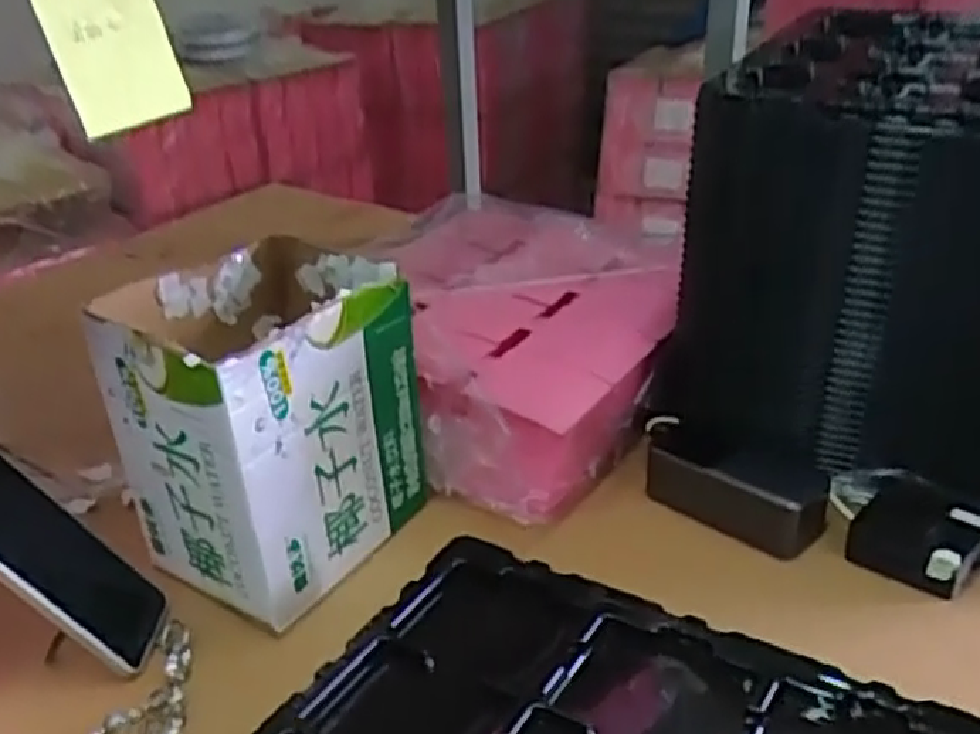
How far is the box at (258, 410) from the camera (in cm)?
69.9
